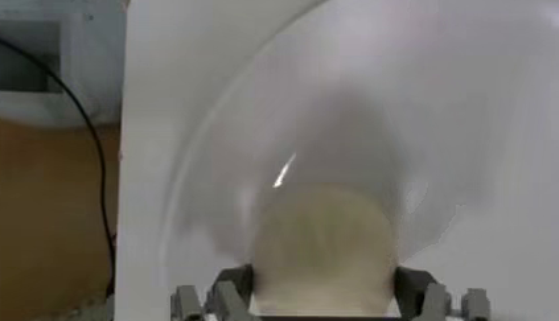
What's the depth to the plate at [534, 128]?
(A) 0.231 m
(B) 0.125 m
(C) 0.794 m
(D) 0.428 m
A
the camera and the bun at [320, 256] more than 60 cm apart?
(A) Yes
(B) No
B
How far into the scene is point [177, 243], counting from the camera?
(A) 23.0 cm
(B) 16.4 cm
A
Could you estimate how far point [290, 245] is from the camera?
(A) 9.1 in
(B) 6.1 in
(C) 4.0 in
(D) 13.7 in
A
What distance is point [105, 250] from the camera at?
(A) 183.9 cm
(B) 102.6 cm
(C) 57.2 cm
B
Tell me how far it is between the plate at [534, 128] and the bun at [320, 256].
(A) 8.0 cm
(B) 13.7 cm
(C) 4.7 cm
B
